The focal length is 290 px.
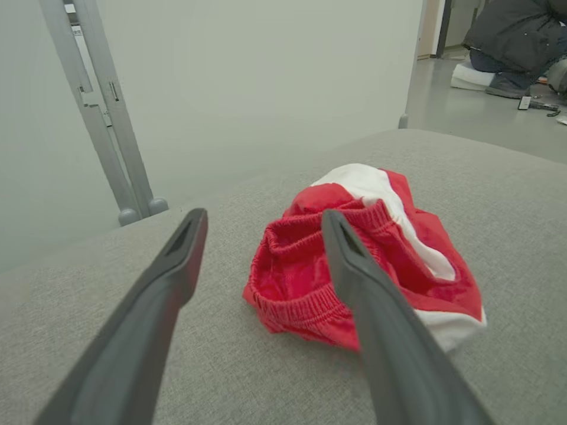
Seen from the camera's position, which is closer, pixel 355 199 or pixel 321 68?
pixel 355 199

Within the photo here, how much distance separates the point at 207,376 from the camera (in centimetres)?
18.8

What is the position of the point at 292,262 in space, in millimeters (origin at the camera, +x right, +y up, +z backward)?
(6, -34, -200)

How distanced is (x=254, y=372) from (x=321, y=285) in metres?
0.07

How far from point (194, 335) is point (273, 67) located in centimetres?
66.1

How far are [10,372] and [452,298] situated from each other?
302 millimetres

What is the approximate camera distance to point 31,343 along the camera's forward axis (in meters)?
0.20

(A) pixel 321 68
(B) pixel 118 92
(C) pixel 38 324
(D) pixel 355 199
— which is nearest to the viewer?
(D) pixel 355 199

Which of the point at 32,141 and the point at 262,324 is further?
the point at 32,141

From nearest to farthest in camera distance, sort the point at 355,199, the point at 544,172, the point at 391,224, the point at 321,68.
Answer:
the point at 391,224 → the point at 355,199 → the point at 544,172 → the point at 321,68

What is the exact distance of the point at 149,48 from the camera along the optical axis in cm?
51.5

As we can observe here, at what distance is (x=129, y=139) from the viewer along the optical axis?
0.56m

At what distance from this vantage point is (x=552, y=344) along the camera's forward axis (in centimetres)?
21.6

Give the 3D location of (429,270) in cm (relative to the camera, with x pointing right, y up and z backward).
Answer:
(8.3, -3.3, -17.3)

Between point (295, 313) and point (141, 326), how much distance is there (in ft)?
0.40

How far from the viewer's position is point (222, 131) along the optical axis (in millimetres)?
685

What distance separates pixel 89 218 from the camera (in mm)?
577

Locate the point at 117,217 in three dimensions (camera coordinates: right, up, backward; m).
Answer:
(-0.372, -0.011, -0.613)

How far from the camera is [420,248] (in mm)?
176

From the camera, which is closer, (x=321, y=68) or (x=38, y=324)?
(x=38, y=324)

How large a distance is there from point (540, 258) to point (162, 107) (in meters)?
0.63

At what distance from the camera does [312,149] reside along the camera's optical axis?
895mm

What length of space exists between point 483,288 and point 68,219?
0.68 metres
